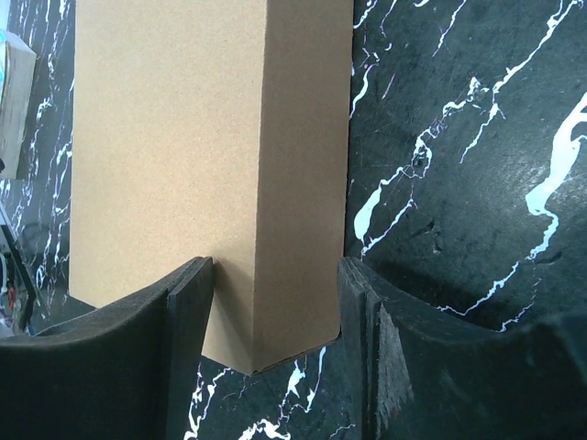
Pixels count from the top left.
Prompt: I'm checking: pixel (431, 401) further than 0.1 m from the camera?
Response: Nope.

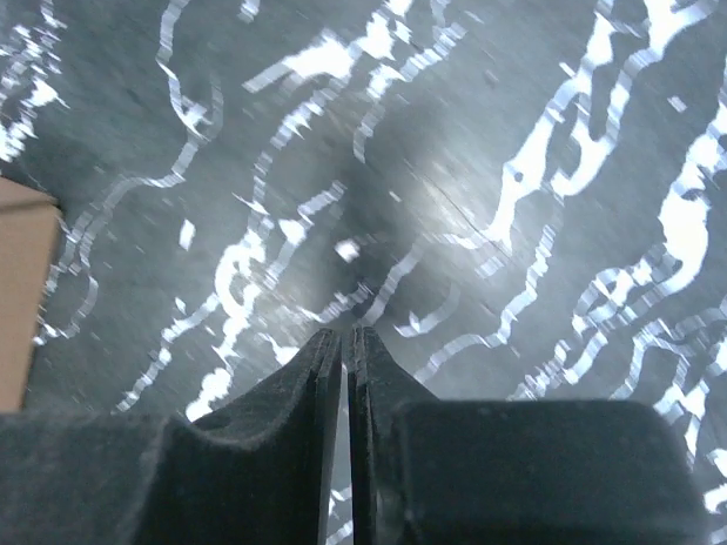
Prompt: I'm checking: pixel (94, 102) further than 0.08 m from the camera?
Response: Yep.

